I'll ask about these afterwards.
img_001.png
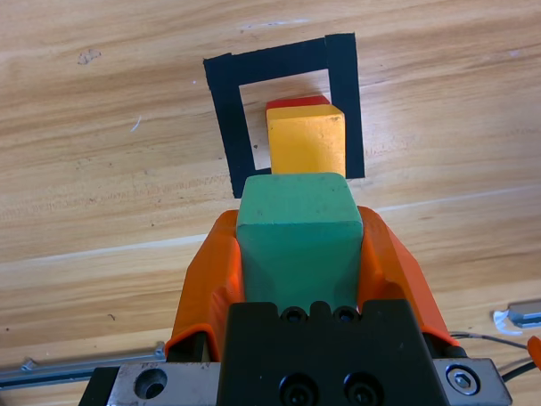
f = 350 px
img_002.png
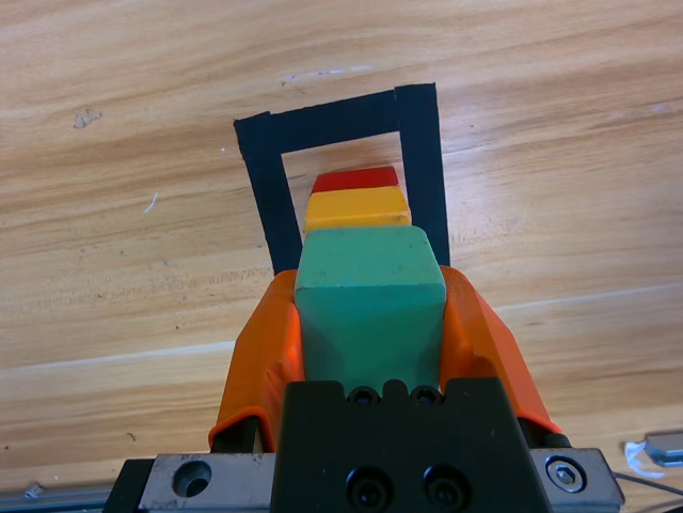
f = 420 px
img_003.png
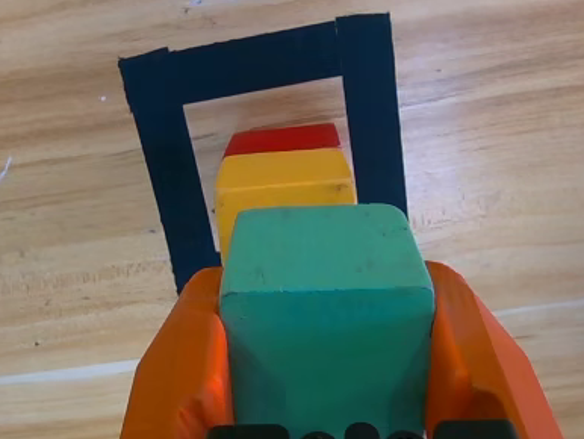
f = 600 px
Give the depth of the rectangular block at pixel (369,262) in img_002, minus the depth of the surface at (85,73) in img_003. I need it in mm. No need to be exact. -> -107 mm
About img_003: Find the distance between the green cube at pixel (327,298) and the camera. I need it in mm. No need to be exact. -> approx. 114 mm
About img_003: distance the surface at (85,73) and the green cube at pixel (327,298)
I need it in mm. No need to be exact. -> approx. 161 mm
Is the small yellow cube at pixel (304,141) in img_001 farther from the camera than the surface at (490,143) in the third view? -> nope
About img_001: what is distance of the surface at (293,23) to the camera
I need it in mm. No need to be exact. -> approx. 227 mm
